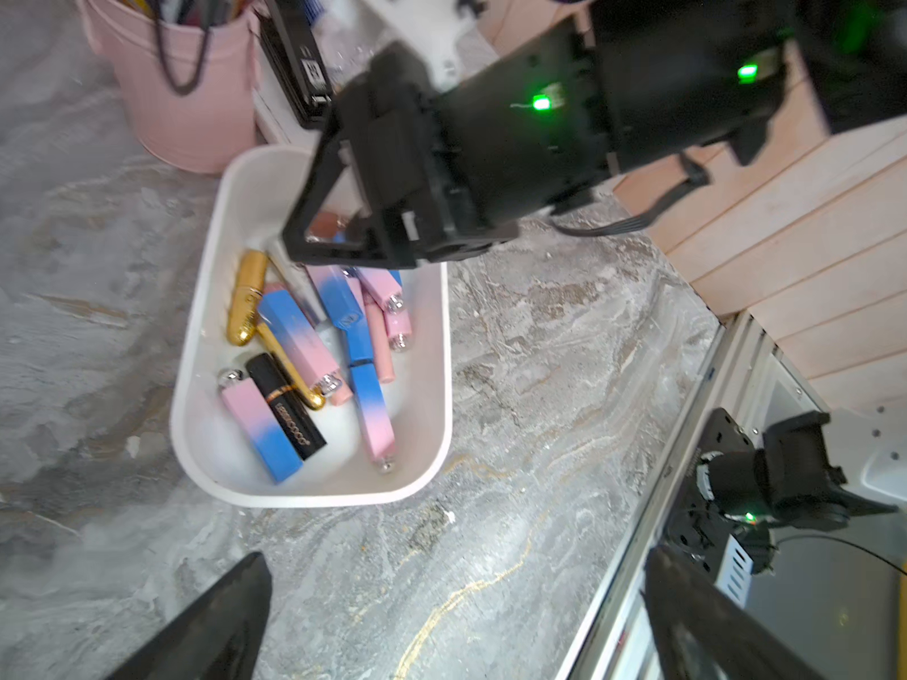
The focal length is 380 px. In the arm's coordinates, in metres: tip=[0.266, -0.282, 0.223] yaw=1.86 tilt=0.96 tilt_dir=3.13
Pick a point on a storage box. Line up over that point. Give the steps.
Storage box: at (337, 477)
Where the gripper would land: (340, 545)
Gap right in the picture ≈ -0.009 m
Gap up in the picture ≈ 0.042 m
Picture right, in the arm's axes = (cos(yaw), sin(yaw)) = (cos(1.86), sin(1.86)) = (-0.285, 0.958)
Picture up, in the arm's axes = (-sin(yaw), cos(yaw)) = (-0.958, -0.285)
Move = gap right × picture right + gap up × picture up = -0.009 × (-0.285, 0.958) + 0.042 × (-0.958, -0.285) = (-0.038, -0.021) m
Goal = tip + move = (0.266, -0.282) + (-0.038, -0.021) = (0.228, -0.303) m
Distance to move = √((-0.038)² + (-0.021)²) = 0.043 m
Lined up before the move (within 0.02 m)? 0.043 ≥ 0.02, so no
